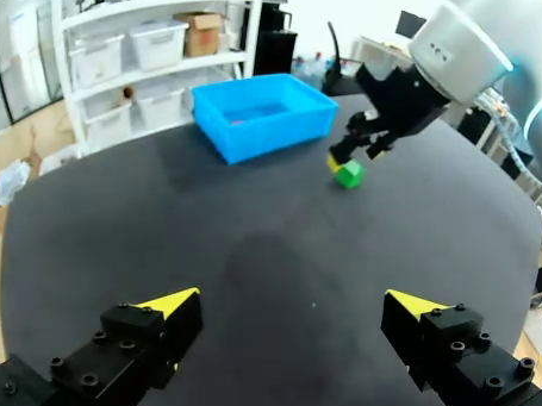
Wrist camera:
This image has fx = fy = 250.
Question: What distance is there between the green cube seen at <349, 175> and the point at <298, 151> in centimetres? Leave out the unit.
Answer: 11

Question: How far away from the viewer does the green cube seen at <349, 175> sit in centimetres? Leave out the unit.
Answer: 37

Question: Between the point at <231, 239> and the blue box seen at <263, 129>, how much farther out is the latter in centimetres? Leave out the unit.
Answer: 8

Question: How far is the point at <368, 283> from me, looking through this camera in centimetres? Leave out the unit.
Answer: 27

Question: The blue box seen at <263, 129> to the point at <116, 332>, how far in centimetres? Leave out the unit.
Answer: 35

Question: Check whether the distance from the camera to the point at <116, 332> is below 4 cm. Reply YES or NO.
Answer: NO

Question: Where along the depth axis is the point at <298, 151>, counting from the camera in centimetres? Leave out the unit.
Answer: 44

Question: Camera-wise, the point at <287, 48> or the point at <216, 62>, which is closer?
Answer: point at <216, 62>

